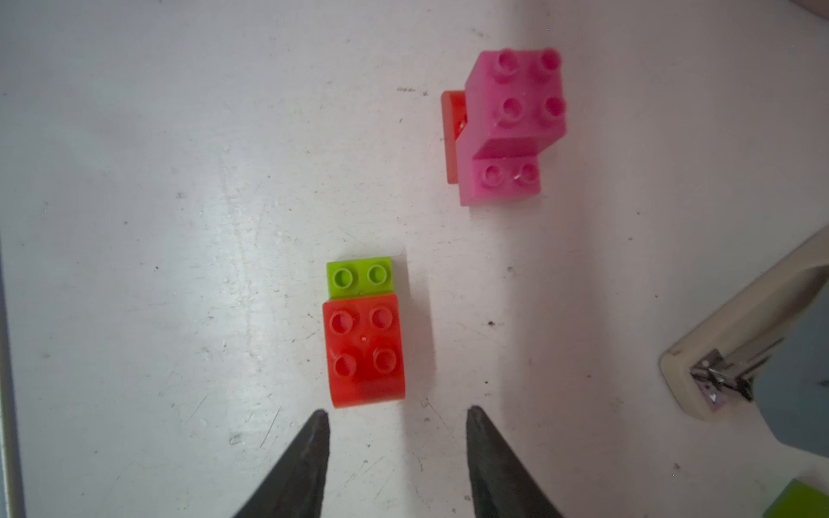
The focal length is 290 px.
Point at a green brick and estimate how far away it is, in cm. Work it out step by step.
Pixel: (358, 277)
Edge pixels: (327, 281), (391, 274)
Size in the image = √((391 - 327)² + (281 - 274)²) = 64 px
Physical size ≈ 3.0 cm
Distance from the camera = focal length × physical size / size in the image = 290 × 3.0 / 64 = 13.6 cm
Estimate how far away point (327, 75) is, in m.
0.160
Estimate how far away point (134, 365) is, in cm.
14.8
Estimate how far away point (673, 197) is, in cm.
17.9
